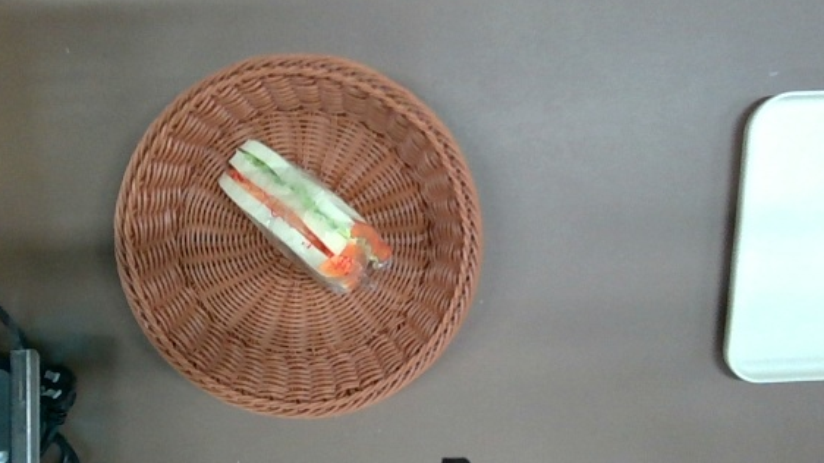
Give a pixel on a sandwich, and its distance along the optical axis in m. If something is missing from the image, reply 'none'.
column 304, row 219, 0.397 metres
